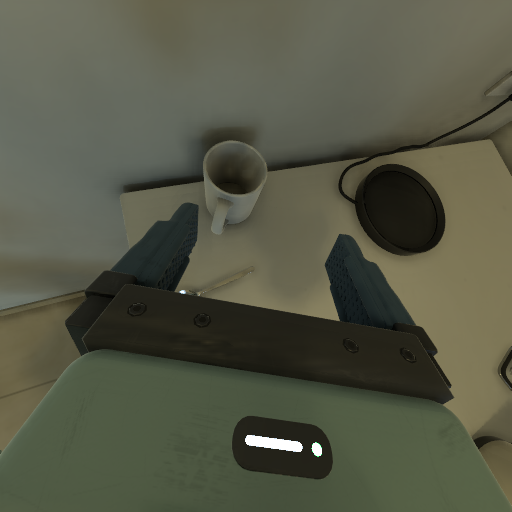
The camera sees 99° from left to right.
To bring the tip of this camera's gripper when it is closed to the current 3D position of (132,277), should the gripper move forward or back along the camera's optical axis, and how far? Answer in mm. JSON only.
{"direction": "back", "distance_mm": 74}

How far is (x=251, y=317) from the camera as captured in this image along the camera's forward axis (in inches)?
2.54

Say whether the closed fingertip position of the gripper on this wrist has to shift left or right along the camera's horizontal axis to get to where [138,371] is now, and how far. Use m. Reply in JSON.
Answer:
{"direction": "left", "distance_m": 0.032}

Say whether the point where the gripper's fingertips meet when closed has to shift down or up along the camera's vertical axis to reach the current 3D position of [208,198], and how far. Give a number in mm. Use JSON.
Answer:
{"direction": "up", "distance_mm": 66}

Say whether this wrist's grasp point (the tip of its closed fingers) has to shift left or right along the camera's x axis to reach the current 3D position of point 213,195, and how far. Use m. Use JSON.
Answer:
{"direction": "left", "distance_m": 0.061}

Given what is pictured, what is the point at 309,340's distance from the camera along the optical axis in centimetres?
6.2

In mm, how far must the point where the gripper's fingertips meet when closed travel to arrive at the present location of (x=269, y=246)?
205

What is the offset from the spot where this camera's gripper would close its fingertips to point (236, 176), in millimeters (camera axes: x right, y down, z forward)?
(-38, -112, 192)

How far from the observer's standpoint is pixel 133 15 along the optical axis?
160 mm

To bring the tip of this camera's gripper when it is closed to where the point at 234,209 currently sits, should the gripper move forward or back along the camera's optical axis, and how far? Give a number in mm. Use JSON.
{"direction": "forward", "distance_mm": 142}

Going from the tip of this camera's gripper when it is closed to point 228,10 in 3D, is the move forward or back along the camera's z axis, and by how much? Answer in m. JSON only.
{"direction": "forward", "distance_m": 0.020}

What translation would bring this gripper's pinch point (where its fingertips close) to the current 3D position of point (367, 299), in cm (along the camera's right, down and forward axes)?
(4.4, 3.3, -5.4)

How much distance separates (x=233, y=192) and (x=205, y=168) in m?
0.10

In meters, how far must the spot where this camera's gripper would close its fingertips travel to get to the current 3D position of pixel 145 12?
0.19

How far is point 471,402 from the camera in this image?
364 millimetres

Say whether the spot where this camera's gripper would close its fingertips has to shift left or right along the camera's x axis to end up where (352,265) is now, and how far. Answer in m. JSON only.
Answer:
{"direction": "right", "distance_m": 0.046}

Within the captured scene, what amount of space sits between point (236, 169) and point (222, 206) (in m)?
0.10

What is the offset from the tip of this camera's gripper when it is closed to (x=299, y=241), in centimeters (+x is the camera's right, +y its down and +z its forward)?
(6.7, -1.1, 21.7)

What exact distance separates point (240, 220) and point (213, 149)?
0.11 meters

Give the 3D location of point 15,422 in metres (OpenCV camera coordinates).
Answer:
(-0.881, 0.610, 0.800)
